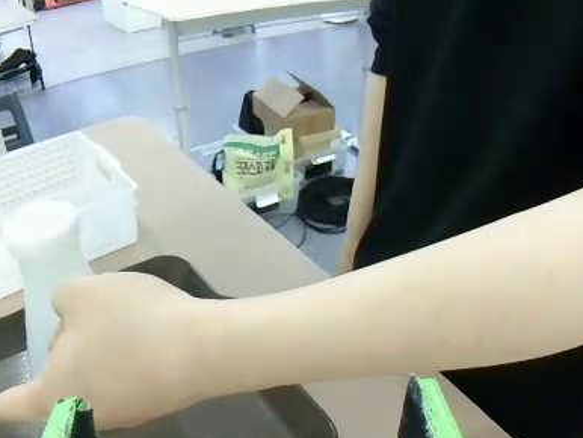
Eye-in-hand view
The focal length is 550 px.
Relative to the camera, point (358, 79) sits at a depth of 391.0 centimeters.
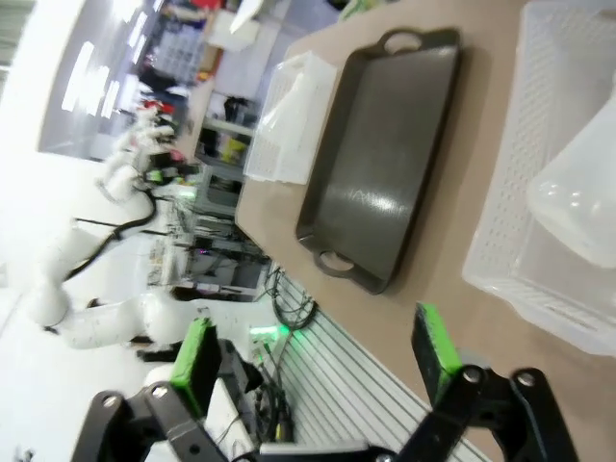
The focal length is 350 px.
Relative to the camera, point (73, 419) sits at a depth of 235.3 centimeters.
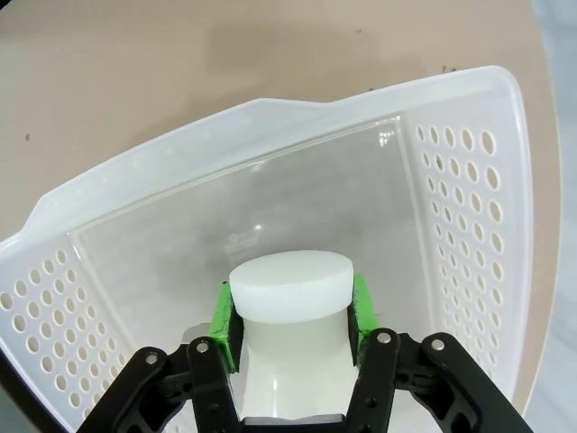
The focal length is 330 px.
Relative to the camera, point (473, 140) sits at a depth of 9.8 centimeters.
